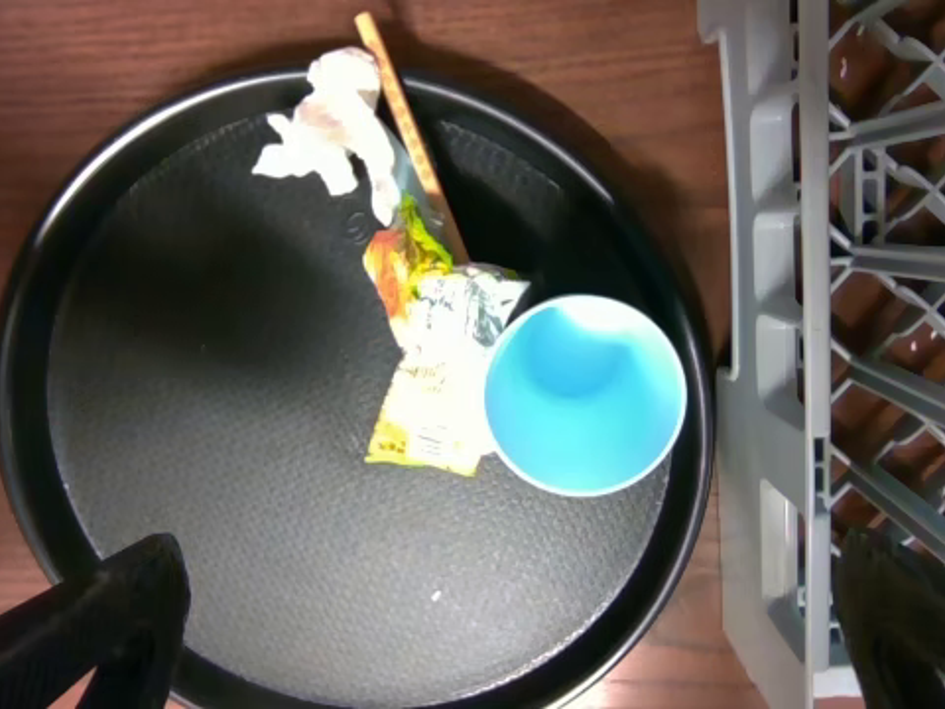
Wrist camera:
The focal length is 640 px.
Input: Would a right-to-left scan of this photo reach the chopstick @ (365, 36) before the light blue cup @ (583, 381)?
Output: no
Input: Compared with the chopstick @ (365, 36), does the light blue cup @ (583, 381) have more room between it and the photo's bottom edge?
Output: no
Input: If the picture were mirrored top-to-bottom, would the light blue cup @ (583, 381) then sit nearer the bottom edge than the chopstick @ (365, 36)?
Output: no
